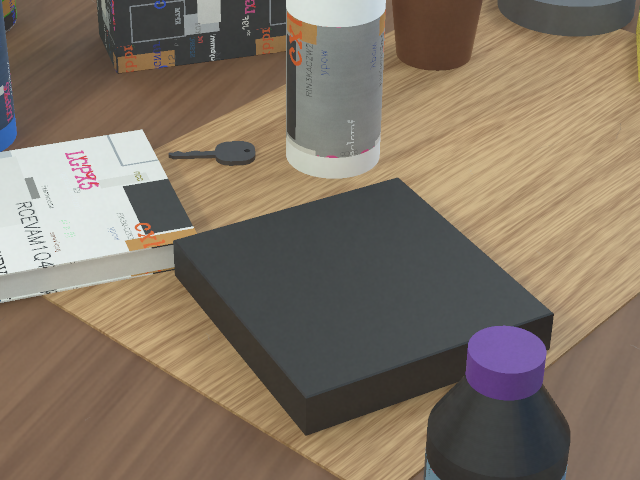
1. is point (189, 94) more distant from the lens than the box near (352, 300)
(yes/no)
yes
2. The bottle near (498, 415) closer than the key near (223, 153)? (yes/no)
yes
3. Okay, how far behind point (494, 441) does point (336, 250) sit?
by 24.4 centimeters
